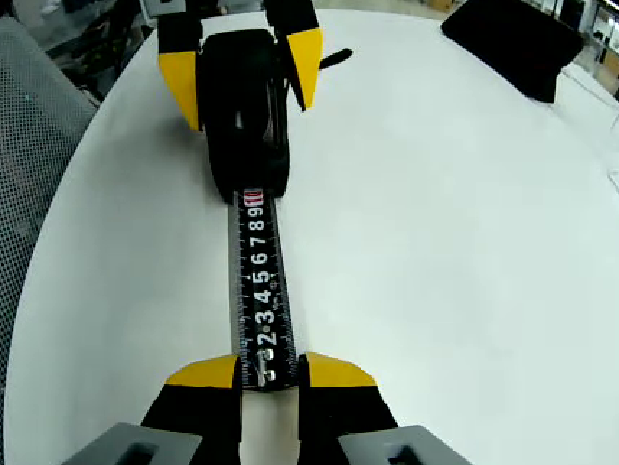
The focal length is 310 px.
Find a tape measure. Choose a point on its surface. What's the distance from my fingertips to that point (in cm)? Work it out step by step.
Where the fingertips would meet: pixel (280, 342), depth ≈ 12.5 cm
Tape measure: pixel (266, 350), depth ≈ 11.4 cm
Ahead = object depth - fingertip depth = 11.4 - 12.5 = -1.1 cm
Right of the fingertips ≈ -0.6 cm
Down from the fingertips ≈ -0.2 cm
Distance = sqrt(ahead^2 + right^2 + down^2) = sqrt((-1.1)^2 + (-0.6)^2 + (-0.2)^2) = 1.3 cm
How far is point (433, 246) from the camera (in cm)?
15.3
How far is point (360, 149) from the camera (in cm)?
20.2
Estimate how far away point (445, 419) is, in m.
0.096
